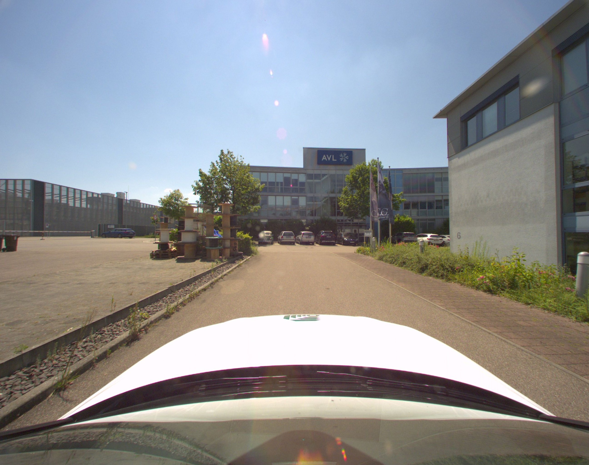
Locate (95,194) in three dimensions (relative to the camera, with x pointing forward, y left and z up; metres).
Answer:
(46.26, 42.67, 7.63)

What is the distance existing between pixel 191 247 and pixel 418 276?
10255mm

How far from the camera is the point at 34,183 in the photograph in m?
35.2

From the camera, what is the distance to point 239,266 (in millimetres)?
9612

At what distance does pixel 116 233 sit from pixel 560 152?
43318 millimetres

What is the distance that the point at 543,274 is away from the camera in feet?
17.6

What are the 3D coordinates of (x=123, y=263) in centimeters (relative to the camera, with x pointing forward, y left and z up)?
(935, 741, -134)

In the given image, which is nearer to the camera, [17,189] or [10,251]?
[10,251]

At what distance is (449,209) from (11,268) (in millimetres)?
20752

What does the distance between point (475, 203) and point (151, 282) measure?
48.9 feet

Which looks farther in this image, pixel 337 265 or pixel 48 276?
pixel 337 265

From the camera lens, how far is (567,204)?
8127 mm

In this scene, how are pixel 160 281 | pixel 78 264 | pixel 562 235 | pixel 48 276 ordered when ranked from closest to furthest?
pixel 160 281 < pixel 48 276 < pixel 562 235 < pixel 78 264

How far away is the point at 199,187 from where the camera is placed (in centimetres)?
2268

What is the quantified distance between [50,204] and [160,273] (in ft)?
160

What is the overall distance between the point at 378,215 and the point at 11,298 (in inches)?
597

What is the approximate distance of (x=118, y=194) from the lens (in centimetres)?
5910

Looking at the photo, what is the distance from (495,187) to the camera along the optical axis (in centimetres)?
1055

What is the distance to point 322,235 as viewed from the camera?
24729mm

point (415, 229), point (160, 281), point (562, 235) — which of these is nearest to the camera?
point (160, 281)

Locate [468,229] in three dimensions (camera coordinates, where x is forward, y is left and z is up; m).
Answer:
(12.30, -9.48, 0.08)

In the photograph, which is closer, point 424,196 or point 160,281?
point 160,281

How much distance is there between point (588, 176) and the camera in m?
7.19
